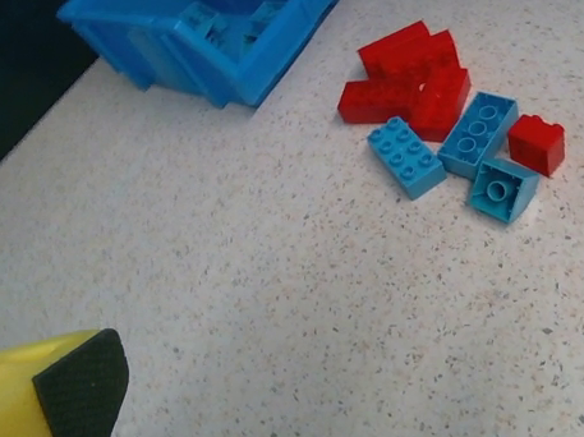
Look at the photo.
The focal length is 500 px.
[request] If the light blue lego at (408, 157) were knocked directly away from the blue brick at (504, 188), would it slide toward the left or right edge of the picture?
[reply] Left
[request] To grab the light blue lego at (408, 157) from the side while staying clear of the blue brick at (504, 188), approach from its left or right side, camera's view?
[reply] Left
